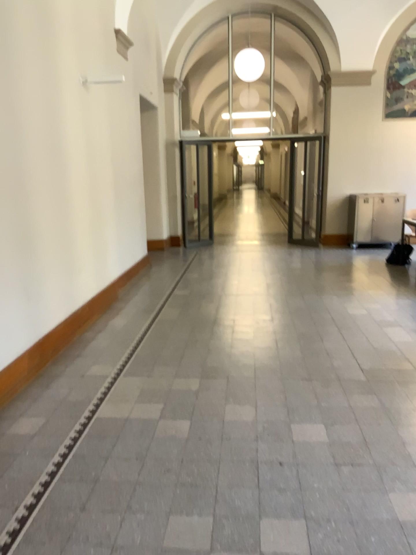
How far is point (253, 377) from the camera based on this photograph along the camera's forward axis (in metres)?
3.45

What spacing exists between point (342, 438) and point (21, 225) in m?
2.58

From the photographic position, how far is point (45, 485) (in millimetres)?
2279

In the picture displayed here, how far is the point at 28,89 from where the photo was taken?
3.45 meters

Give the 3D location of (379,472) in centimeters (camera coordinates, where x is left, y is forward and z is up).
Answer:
(-87, 234, -101)

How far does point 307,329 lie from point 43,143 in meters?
2.86

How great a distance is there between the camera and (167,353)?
13.0 ft

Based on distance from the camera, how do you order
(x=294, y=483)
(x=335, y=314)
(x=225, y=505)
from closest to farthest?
1. (x=225, y=505)
2. (x=294, y=483)
3. (x=335, y=314)

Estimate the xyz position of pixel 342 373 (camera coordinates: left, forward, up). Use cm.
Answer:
(-101, 347, -76)

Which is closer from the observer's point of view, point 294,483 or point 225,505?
point 225,505

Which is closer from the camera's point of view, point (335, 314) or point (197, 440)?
point (197, 440)

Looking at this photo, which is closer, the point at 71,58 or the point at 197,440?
the point at 197,440

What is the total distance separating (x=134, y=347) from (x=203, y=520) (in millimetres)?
2232

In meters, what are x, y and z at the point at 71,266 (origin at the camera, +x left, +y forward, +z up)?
(1.28, 4.39, 0.04)

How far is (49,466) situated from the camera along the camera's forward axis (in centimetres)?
243

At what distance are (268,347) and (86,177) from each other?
8.22 feet

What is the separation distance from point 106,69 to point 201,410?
3.76 meters

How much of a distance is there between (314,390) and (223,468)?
3.49 ft

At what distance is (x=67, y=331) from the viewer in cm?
428

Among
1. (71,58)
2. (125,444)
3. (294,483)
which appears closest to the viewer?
(294,483)

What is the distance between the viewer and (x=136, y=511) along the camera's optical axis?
6.86 feet

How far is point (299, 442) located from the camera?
102 inches

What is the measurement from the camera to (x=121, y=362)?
149 inches
